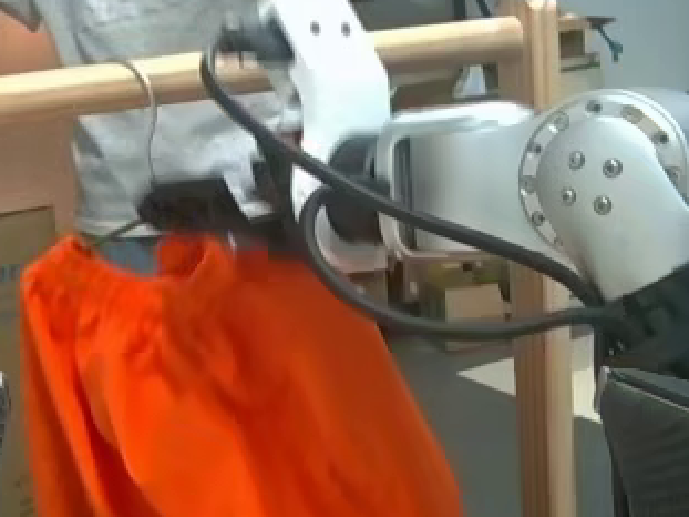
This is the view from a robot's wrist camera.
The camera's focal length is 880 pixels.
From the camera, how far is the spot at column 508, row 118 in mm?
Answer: 341 mm or so.
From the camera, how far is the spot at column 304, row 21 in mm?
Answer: 405 mm or so.
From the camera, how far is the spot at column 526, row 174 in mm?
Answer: 313 mm or so.
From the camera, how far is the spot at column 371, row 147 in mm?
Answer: 378 mm or so.
